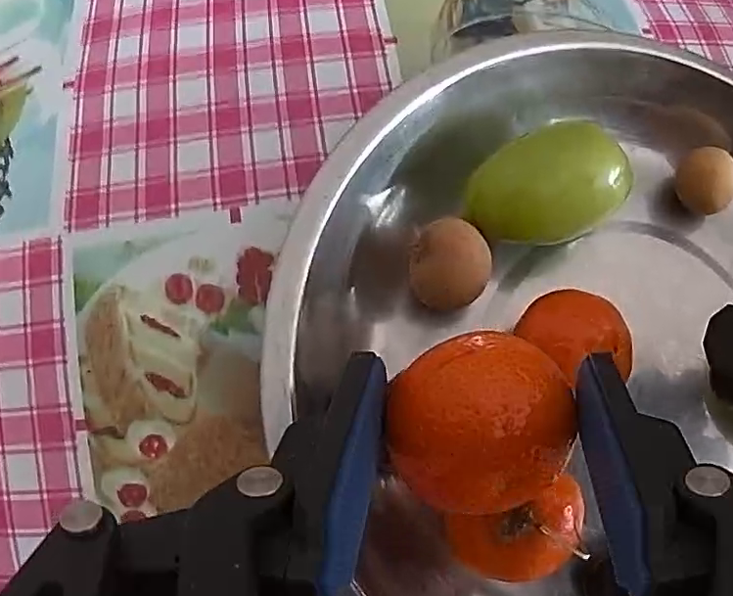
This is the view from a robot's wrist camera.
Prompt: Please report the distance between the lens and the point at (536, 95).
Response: approx. 0.191 m

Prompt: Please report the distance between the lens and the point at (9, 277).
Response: approx. 0.180 m

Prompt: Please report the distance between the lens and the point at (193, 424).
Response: approx. 0.173 m

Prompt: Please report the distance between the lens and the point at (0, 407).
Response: approx. 0.169 m

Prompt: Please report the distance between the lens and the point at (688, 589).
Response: approx. 0.063 m

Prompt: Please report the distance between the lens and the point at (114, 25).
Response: approx. 0.211 m

